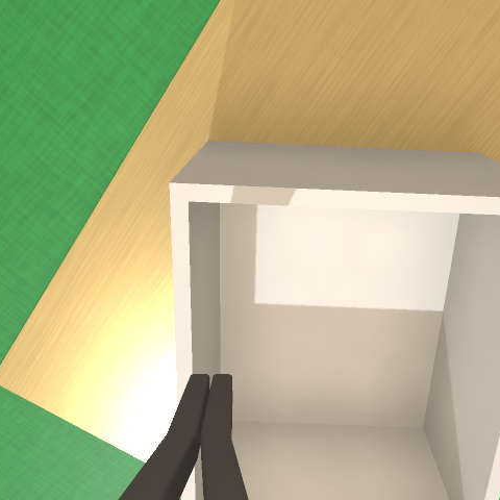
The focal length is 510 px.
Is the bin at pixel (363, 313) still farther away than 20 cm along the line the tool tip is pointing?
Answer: nope
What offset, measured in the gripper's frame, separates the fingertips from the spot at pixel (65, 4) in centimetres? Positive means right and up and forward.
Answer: -7, 13, 12
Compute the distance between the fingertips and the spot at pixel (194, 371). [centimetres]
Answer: 4
